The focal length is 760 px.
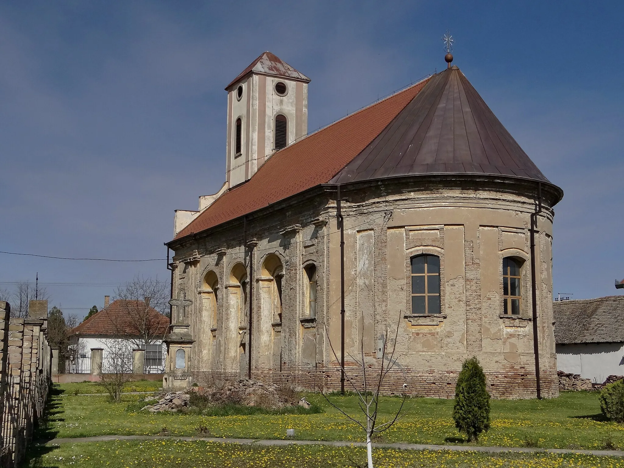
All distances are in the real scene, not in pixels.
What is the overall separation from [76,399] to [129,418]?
892 centimetres

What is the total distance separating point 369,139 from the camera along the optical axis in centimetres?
3125

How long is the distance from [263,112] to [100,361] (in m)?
19.1

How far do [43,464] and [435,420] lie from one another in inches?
376

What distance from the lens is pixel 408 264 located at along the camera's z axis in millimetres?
26797

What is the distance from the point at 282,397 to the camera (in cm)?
2231

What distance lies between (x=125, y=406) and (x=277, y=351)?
400 inches

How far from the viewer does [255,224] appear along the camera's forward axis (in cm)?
3391

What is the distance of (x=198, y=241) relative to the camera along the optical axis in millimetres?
40094

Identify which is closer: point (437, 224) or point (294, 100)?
point (437, 224)

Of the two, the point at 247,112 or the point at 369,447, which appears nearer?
the point at 369,447

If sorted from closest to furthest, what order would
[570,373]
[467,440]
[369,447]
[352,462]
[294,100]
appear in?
1. [369,447]
2. [352,462]
3. [467,440]
4. [570,373]
5. [294,100]

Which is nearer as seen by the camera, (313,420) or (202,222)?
(313,420)

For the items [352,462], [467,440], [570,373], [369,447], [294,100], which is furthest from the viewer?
[294,100]

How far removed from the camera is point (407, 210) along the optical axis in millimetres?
26922

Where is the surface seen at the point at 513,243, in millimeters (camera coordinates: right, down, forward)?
(7223, 333, 27125)

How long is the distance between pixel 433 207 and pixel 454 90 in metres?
6.09

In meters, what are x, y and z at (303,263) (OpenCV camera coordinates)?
(-0.33, 1.16, 30.06)

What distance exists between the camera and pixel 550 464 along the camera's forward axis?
11.8 meters

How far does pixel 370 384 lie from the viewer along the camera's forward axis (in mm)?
26797

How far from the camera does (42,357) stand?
24.6 m

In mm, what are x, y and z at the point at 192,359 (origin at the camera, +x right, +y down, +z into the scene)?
(-6259, 6595, 39719)

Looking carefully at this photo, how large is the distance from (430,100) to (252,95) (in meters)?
14.8
